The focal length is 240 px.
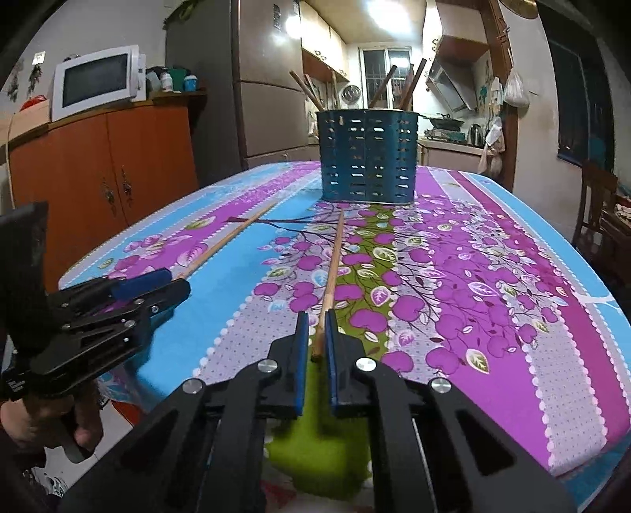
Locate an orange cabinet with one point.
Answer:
(103, 166)

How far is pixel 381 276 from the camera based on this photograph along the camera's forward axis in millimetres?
188

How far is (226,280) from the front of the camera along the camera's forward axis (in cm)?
19.8

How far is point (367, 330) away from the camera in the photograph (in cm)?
14.2

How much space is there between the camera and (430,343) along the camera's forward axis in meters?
0.13

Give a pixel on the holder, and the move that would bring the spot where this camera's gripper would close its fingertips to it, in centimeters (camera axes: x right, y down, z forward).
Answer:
(369, 156), offset (7.2, -18.2, 18.1)

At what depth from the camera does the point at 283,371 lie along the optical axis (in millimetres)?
80

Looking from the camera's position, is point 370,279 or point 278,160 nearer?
point 370,279

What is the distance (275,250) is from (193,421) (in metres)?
0.20

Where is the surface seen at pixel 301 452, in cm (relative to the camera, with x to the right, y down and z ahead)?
(-0.6, 8.2, 8.0)

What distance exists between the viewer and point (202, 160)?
1031 mm

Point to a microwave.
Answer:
(97, 81)

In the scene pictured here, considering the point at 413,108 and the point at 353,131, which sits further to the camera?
the point at 413,108

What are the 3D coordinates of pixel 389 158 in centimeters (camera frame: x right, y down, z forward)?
(10.0, -14.1, 30.3)

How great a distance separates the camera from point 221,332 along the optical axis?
5.74 inches

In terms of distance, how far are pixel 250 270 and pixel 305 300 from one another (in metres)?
0.07

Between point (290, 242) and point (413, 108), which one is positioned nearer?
point (290, 242)

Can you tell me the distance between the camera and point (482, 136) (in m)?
1.41

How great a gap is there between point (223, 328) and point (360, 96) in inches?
147.47

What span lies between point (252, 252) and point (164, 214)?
1.004 feet
